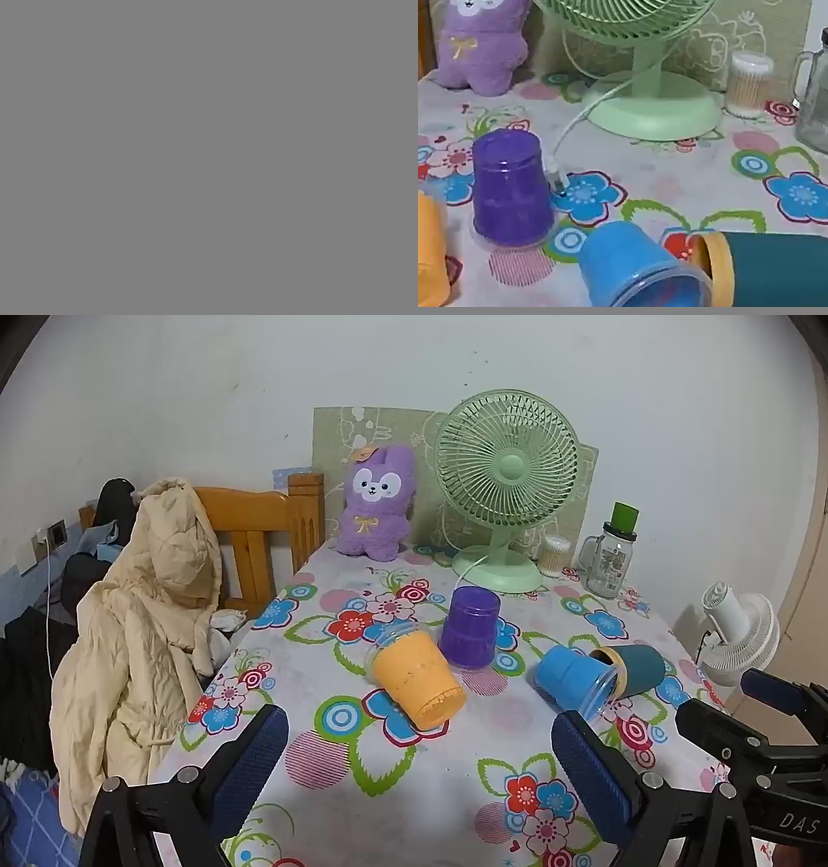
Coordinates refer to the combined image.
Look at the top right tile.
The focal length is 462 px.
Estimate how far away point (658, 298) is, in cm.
31.4
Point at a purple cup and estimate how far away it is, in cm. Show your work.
Position in the image: (511, 189)
Opposite edges: (512, 129), (514, 247)
Apparent size = √((514 - 512)² + (247 - 129)²) = 118 px
True size ≈ 9.3 cm
Depth = focal length × true size / apparent size = 462 × 9.3 / 118 = 36.4 cm
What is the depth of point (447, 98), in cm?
60.6
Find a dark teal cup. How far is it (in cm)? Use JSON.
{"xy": [776, 281], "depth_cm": 28.2}
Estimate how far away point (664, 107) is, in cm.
53.6
